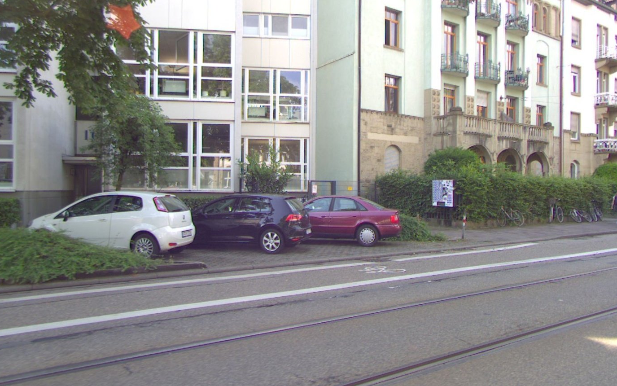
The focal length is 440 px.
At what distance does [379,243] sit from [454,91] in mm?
17150

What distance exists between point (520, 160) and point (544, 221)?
8825 mm

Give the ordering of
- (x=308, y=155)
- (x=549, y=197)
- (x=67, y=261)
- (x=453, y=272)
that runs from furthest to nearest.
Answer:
(x=308, y=155)
(x=549, y=197)
(x=453, y=272)
(x=67, y=261)

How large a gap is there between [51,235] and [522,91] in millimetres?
30573

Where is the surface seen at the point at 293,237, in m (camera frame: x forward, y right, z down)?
(10.99, -0.38, 1.06)

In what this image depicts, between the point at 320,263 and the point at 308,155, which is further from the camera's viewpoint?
the point at 308,155

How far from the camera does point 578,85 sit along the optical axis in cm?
3662

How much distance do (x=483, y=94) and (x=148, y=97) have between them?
70.4 ft

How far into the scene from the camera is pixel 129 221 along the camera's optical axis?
9212 mm

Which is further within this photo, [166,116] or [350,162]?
[350,162]

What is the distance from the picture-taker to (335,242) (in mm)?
12790

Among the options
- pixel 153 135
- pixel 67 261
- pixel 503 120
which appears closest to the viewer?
pixel 67 261

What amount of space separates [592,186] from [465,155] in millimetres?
8945

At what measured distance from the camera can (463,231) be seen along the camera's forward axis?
16045 mm

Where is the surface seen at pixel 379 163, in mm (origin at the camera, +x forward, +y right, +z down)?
(23525, 3677, -1482)

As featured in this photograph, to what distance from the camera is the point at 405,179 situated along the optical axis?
19951mm

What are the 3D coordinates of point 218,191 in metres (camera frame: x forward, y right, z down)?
(18.59, -3.84, -0.05)

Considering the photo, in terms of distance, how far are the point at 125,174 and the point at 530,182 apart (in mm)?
17754

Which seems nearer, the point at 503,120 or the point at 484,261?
the point at 484,261

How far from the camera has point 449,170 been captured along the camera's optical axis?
19.1 metres

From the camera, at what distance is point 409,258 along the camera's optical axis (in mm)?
10190

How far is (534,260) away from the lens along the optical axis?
32.4 ft

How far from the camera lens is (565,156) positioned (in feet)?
116
